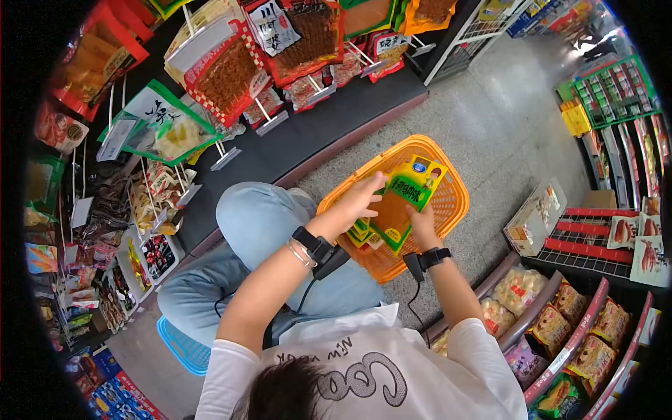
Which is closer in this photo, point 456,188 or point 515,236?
point 456,188

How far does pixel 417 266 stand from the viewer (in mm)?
454

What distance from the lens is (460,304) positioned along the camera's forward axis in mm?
359

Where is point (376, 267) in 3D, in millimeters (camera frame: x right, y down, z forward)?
(86, 194, 706)

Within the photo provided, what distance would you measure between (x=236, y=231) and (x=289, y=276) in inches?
6.03

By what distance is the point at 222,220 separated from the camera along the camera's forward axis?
1.203 ft

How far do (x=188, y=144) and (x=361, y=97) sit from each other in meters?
0.634

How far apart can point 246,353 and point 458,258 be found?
36.49 inches

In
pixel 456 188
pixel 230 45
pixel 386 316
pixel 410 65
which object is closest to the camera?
pixel 230 45

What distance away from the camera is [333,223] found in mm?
332

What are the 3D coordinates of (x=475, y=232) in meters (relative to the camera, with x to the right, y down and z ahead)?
(0.593, 0.106, 0.906)

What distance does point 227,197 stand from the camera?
365 mm

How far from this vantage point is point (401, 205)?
22.09 inches

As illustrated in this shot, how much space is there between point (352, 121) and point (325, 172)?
23.4 cm

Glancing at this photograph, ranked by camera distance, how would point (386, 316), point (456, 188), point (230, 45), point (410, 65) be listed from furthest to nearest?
point (410, 65) → point (456, 188) → point (386, 316) → point (230, 45)

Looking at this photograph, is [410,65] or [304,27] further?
[410,65]

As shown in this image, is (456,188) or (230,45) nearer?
(230,45)

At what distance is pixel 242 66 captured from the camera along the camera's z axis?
0.321 m

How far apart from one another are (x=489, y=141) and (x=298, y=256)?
3.588 feet

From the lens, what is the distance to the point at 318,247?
1.057 feet

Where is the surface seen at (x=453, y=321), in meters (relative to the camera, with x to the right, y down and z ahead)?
(0.215, 0.236, 0.376)

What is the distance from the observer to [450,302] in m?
0.373

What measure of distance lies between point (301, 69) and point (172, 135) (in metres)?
0.304
